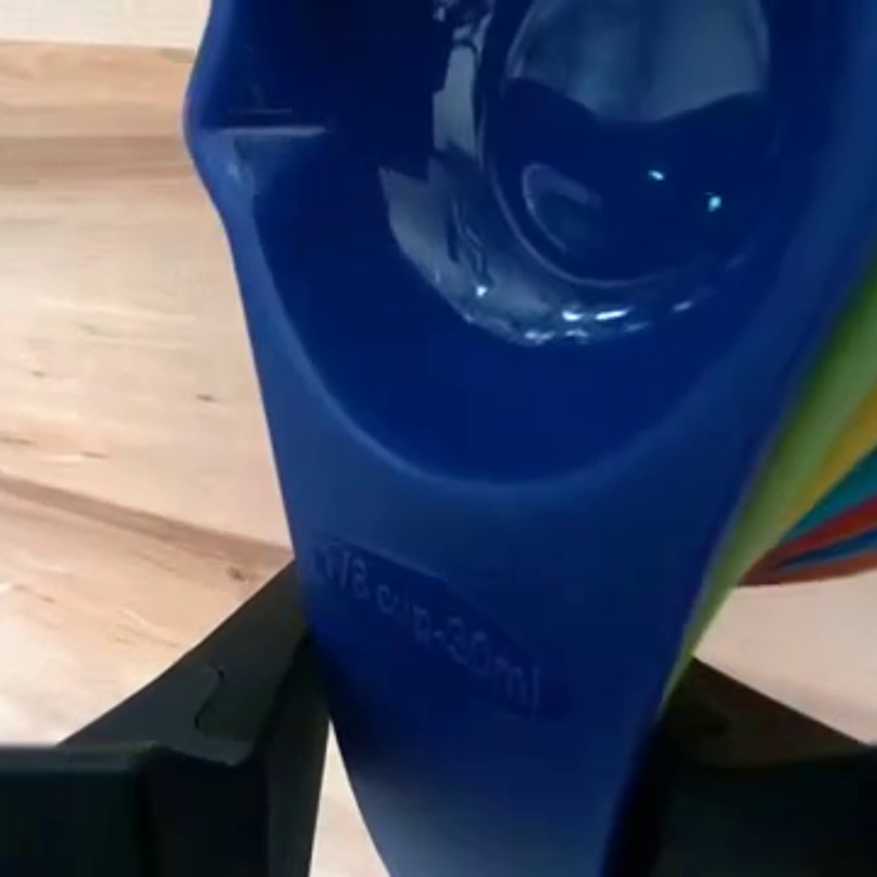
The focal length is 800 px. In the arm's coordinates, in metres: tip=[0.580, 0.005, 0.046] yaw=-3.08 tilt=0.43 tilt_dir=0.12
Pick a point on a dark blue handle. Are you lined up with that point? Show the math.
Dark blue handle: at (468, 622)
Going straight down, the gripper lands at: (419, 576)
Gap right in the image ≈ 0.015 m
Gap up in the image ≈ 0.018 m, after correcting for the viewing angle (in raw pixels, the point is below the landing spot)
Image right, in the arm's axes = (cos(yaw), sin(yaw)) = (cos(-3.08), sin(-3.08)) = (-0.998, -0.062)
Image up, in the arm's axes = (-sin(yaw), cos(yaw)) = (0.062, -0.998)
Move = gap right · image right + gap up · image up = 0.015 · (-0.998, -0.062) + 0.018 · (0.062, -0.998) = (-0.014, -0.019) m
Goal = tip + move = (0.580, 0.005) + (-0.014, -0.019) = (0.566, -0.014) m
Length of the move = √((-0.014)² + (-0.019)²) = 0.024 m
Lined up (within 0.02 m)? 0.024 ≥ 0.02, so no
